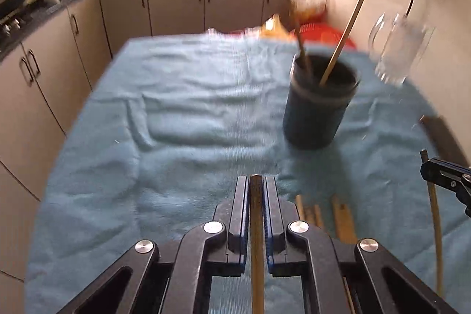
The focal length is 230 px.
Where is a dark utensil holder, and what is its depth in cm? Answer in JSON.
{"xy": [315, 109], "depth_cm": 24.5}
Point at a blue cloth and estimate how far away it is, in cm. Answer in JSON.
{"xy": [183, 114], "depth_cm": 31.2}
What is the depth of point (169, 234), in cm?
19.4
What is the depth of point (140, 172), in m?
0.24
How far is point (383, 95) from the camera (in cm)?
41.0
